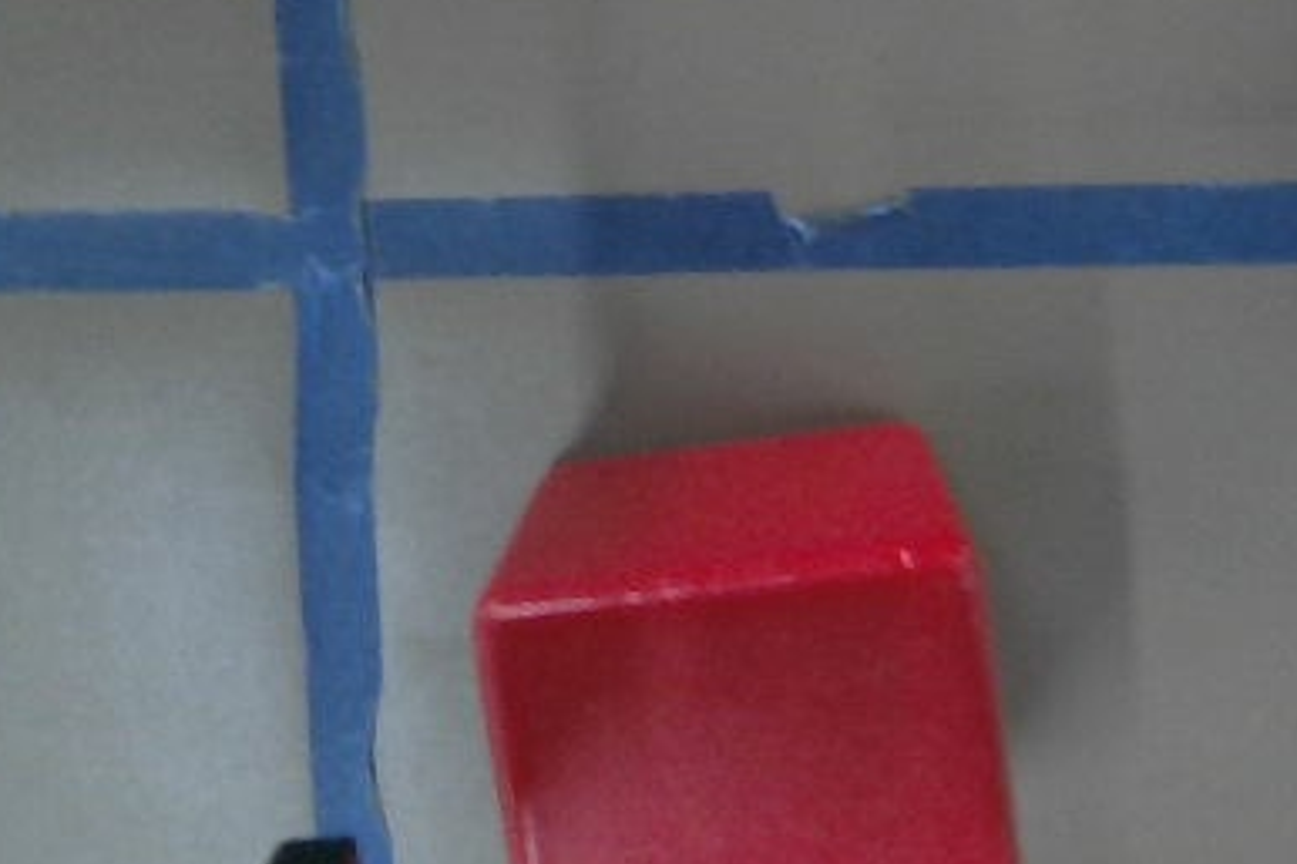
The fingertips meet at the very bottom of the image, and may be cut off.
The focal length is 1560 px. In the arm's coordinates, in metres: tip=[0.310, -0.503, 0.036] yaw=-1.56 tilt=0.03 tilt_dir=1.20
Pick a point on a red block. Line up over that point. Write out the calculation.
Red block: at (740, 687)
Going straight down, the gripper lands at: (827, 862)
Gap right in the image ≈ -0.009 m
Gap up in the image ≈ 0.022 m
Image right, in the arm's axes = (cos(yaw), sin(yaw)) = (cos(-1.56), sin(-1.56)) = (0.011, -1.000)
Image up, in the arm's axes = (-sin(yaw), cos(yaw)) = (1.000, 0.011)
Move = gap right * image right + gap up * image up = -0.009 * (0.011, -1.000) + 0.022 * (1.000, 0.011) = (0.022, 0.009) m
New position = tip + move = (0.310, -0.503) + (0.022, 0.009) = (0.332, -0.494) m
Length of the move = sqrt(0.022^2 + 0.009^2) = 0.024 m
Already lined up (within 0.02 m)? 0.024 >= 0.02, so no
